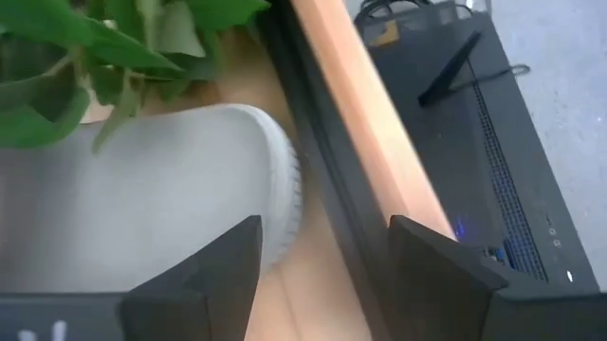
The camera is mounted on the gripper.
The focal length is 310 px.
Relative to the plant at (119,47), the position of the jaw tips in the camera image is lower.
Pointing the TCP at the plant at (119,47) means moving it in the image up.
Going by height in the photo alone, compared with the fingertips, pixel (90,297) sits lower.
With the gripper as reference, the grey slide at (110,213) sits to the left.
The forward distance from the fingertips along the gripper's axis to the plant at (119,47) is 0.014 metres.
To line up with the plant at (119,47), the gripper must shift left.
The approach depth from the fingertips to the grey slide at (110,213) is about 0.035 metres.
